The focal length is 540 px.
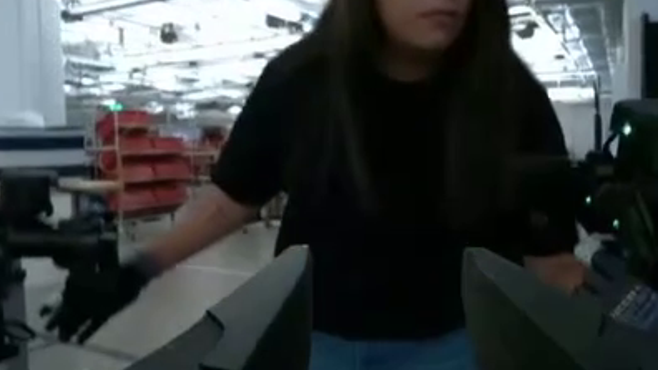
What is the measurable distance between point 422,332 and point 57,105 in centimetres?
398.0

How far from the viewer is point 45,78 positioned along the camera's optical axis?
12.969 feet

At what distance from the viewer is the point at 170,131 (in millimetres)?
5432

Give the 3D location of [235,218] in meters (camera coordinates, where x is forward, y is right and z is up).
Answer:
(0.904, -0.156, -0.055)

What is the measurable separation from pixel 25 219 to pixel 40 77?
3564 mm

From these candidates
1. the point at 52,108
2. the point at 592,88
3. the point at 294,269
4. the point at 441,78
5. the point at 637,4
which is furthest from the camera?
the point at 592,88

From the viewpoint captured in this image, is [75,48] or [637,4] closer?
[637,4]

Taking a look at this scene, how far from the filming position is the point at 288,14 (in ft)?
17.944

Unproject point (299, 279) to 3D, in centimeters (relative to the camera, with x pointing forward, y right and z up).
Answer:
(8.9, -0.5, -1.6)

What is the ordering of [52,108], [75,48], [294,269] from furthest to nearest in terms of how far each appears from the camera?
[75,48], [52,108], [294,269]

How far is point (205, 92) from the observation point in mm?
5579

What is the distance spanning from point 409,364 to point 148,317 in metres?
3.408

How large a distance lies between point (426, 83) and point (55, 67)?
405.0 centimetres

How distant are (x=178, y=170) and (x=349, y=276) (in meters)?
4.892

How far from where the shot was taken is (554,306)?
0.255ft

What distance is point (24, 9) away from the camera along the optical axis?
149.10 inches

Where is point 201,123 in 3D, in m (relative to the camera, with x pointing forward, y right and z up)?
(5.589, -1.310, 0.638)

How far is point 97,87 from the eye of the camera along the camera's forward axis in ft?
17.492

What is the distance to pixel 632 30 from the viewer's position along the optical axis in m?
2.864

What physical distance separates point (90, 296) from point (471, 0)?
70.8 centimetres

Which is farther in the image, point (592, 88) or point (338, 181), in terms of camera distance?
point (592, 88)

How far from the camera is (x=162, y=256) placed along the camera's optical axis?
849mm

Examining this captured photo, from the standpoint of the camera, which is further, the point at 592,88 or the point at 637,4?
the point at 592,88
